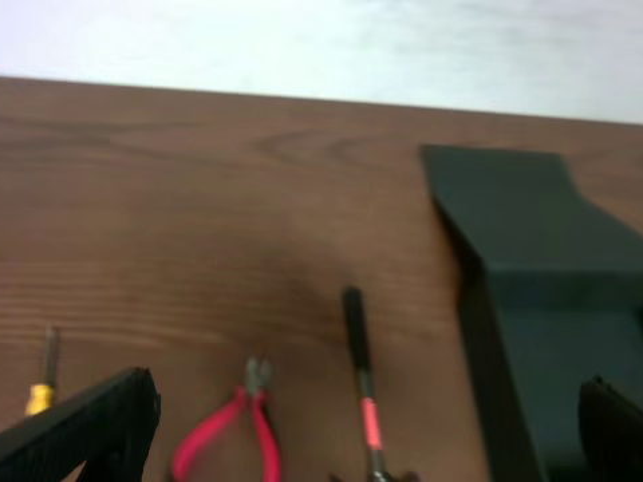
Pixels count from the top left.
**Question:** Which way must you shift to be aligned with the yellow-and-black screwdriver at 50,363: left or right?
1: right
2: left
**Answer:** 2: left

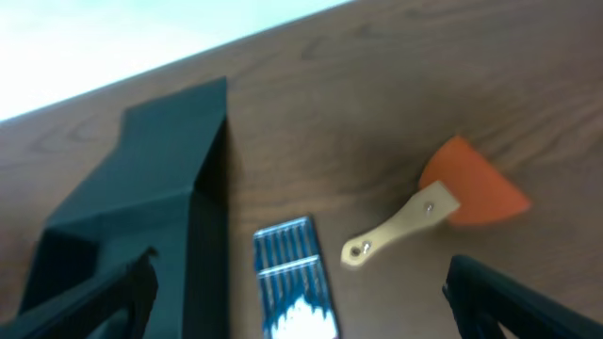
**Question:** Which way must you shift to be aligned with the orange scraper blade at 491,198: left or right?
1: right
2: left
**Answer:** 1: right

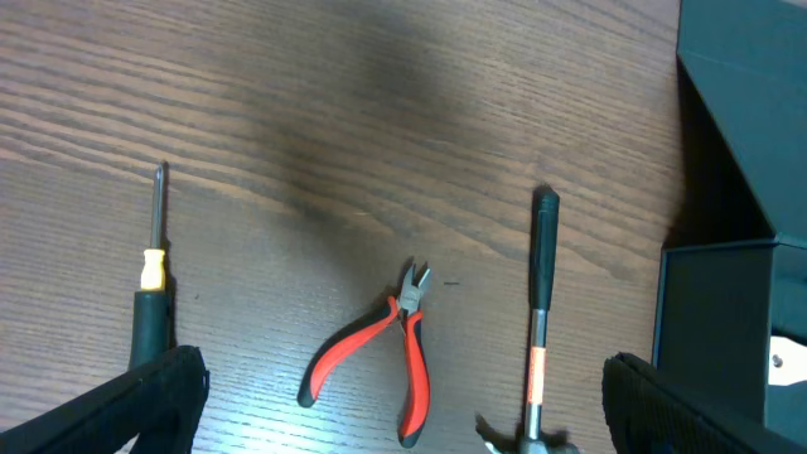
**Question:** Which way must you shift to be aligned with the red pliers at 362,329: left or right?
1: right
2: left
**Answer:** 2: left

